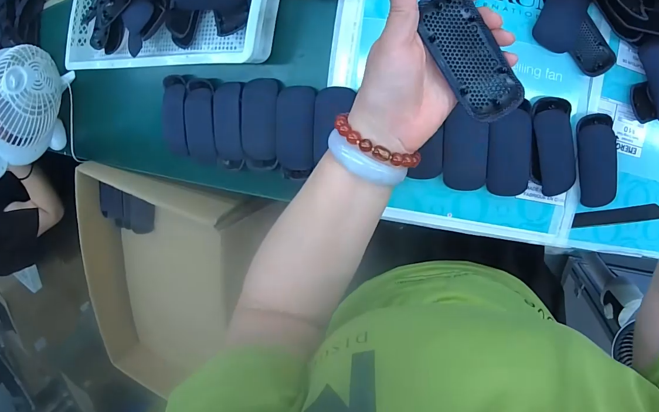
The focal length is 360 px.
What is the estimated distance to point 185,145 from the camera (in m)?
0.51

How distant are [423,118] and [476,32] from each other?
0.08 metres

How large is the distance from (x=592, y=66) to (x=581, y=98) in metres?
0.04

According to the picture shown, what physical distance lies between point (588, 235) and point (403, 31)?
15.09 inches

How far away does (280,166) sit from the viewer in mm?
476

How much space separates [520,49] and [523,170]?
0.15 metres

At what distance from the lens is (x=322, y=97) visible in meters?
0.43

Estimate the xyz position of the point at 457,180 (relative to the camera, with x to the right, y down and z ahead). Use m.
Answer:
(0.154, -0.031, 0.413)

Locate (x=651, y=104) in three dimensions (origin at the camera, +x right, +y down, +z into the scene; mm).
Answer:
(384, -128, 293)

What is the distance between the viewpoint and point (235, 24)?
15.74 inches

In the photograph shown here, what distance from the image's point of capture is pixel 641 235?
1.173ft

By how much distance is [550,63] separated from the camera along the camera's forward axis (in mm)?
342

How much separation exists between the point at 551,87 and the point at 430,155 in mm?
173

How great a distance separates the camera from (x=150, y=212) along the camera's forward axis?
2.186ft

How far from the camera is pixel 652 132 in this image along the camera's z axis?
32.0 centimetres

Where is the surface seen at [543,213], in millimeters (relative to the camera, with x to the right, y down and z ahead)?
(275, 11, 406)

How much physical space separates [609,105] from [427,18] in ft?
0.94

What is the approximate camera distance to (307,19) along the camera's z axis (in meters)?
0.42
